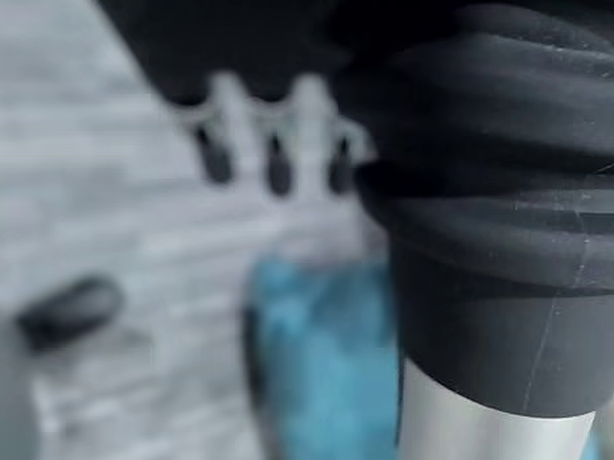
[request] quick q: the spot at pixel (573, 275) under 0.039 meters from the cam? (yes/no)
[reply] no
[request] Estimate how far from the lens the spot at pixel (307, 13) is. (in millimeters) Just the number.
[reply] 82
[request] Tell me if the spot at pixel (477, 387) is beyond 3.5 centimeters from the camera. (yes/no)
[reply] yes
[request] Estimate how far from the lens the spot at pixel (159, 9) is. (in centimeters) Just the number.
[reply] 10.1
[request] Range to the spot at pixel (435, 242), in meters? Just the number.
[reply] 0.075
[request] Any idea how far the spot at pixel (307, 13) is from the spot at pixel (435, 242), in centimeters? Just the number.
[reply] 4.9
